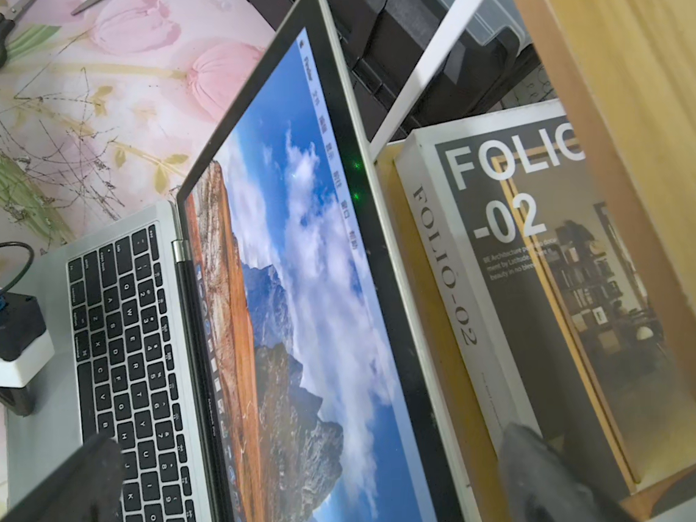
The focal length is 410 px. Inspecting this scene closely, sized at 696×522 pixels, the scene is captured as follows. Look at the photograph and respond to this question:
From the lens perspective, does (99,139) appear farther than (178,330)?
Yes

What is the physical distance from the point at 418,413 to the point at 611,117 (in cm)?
10.2

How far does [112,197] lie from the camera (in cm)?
40.7

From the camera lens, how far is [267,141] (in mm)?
184

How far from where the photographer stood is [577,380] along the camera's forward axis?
10.07 inches

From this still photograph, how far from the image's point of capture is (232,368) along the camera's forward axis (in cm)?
24.3

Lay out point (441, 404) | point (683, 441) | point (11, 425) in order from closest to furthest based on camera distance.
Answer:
point (441, 404)
point (683, 441)
point (11, 425)

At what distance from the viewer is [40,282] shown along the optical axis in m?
0.340

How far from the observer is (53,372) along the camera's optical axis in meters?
0.327

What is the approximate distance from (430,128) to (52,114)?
408 millimetres

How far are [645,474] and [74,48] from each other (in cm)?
60.9

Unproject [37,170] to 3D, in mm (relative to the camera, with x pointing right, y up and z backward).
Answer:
(-327, 89, -394)

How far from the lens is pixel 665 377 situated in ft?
0.881

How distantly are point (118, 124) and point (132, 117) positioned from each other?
0.017 metres

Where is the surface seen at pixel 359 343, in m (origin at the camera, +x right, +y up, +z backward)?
(0.003, -0.026, -0.149)

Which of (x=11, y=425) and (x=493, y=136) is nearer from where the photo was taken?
(x=493, y=136)

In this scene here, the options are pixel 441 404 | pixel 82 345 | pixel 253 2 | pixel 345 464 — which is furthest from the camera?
pixel 253 2

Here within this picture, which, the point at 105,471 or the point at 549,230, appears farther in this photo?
the point at 549,230

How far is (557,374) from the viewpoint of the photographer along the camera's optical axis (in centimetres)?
25.4

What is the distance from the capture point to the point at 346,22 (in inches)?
14.51

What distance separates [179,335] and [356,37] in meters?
0.282

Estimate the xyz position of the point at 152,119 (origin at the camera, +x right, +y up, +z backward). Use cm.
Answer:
(-22.1, 14.9, -43.2)
